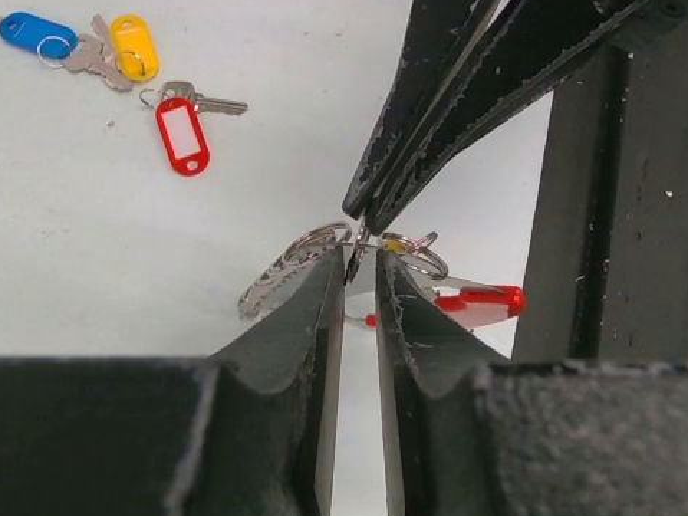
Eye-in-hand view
Tallying items from right to left across the image, does the blue-tagged key at pixel column 36, row 35 get tallied before the red-tagged key at pixel column 183, row 134?
a: yes
b: no

b: no

Which side edge of the image is the blue-tagged key at pixel column 36, row 35 not nearer to than the red-tagged key at pixel column 183, row 134, left or right?
a: right
b: left

a: right

Sweeping upward from the bottom border of the picture, would the red-tagged key at pixel column 183, row 134 be reached before the blue-tagged key at pixel column 36, row 35?
a: no
b: yes

b: yes

